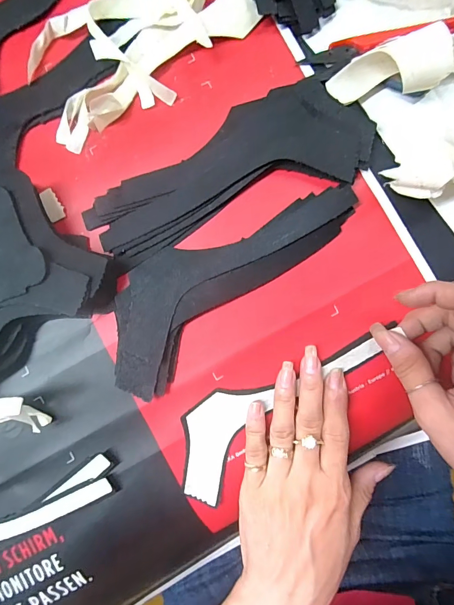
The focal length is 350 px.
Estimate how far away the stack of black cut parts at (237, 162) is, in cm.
24.9
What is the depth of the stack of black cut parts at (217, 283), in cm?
25.1
